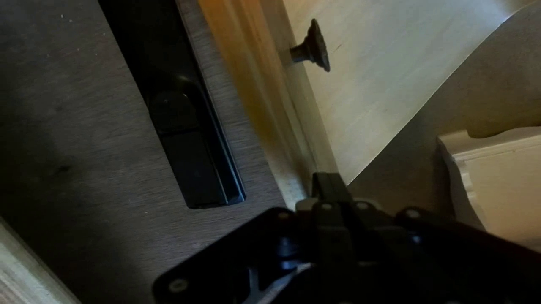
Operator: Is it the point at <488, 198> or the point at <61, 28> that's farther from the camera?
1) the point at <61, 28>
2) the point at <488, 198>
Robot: 2
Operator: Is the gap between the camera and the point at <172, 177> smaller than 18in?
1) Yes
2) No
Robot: 1
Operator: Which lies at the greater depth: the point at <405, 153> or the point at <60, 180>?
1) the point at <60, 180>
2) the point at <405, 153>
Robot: 2
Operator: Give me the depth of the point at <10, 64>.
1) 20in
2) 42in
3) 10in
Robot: 3
